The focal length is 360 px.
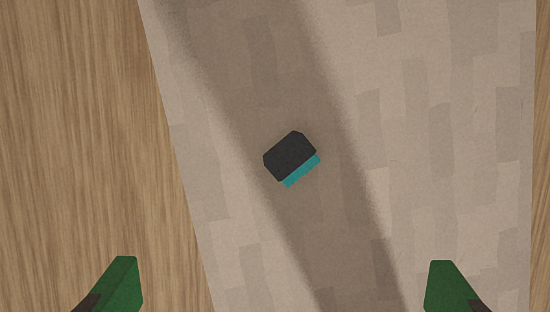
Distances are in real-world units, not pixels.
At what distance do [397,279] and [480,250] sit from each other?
0.255ft

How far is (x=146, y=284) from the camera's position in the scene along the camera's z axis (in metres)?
0.297

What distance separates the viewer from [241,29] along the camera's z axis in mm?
253

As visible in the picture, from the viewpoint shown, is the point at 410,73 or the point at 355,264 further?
the point at 355,264

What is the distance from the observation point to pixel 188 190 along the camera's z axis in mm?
280

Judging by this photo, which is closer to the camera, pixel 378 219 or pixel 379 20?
pixel 379 20

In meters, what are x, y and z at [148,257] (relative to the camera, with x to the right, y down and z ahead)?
(-0.104, 0.083, 0.291)

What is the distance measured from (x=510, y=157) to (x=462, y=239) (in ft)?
0.262

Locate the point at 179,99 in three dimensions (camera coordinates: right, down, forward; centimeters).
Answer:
(-7.0, -4.1, 26.2)

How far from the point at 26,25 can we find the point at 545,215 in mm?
436

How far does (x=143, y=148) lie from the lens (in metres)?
0.269

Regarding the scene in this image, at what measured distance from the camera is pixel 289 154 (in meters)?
0.269

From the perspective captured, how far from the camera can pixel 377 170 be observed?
289mm

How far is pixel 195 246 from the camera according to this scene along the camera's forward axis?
0.292 m

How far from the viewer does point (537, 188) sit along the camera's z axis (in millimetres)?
305

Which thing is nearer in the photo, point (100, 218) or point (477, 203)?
point (100, 218)

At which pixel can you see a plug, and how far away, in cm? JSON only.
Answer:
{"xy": [290, 158], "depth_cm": 27.0}

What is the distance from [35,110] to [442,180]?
31.9 centimetres
